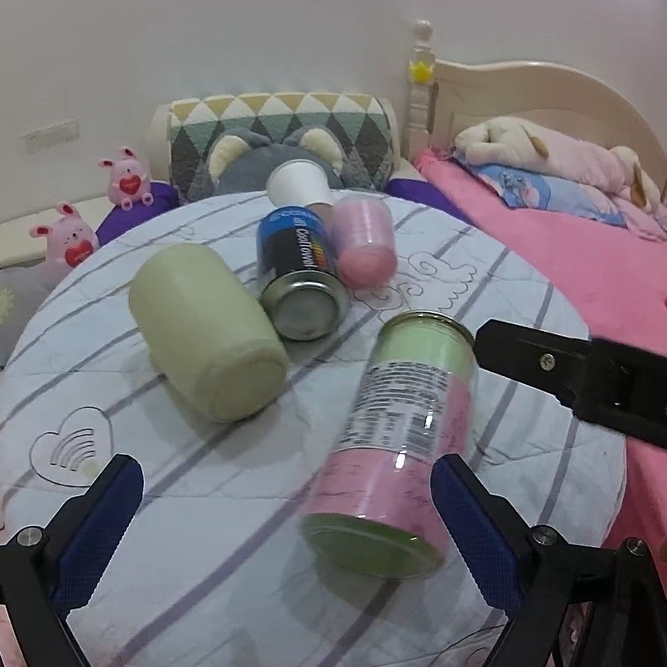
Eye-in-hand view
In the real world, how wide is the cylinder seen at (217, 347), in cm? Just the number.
7.0

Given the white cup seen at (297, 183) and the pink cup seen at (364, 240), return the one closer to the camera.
pink cup

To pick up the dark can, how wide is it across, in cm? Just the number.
5.4

